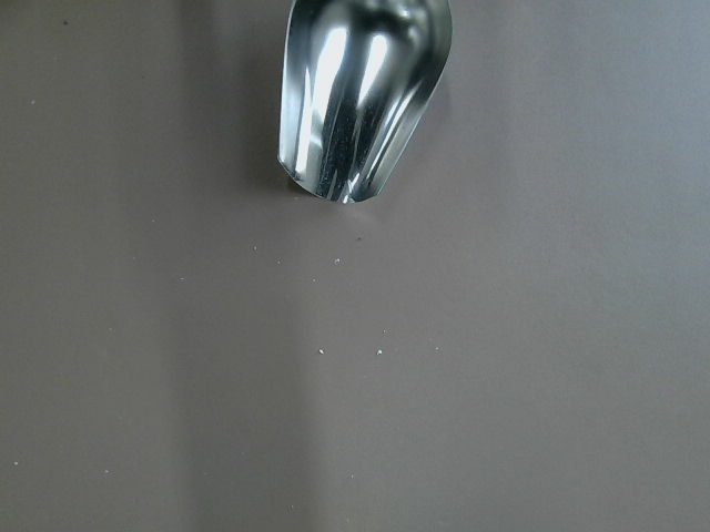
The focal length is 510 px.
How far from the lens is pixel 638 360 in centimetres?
33.7

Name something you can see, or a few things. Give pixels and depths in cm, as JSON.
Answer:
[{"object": "metal scoop", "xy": [361, 100], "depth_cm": 31.6}]

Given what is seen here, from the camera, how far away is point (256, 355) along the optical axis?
349 mm

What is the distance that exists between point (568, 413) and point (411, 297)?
0.130m

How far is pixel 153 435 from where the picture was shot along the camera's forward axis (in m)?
0.354

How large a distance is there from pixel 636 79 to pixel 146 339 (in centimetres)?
36.7

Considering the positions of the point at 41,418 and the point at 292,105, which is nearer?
the point at 292,105

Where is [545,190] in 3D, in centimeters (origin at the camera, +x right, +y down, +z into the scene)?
(12.4, -4.9, 33.6)

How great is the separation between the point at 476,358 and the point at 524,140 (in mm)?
147

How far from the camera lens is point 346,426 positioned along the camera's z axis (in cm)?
34.8

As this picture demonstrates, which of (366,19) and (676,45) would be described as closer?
(366,19)

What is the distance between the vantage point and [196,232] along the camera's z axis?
0.348 metres

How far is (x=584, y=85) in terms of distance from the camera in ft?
1.090

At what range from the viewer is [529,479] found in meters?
0.343

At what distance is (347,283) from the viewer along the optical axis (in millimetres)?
344

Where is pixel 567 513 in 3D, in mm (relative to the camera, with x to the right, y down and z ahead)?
(141, 167, 343)

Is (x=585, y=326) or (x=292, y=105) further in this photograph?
(x=585, y=326)

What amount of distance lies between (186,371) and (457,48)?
282mm
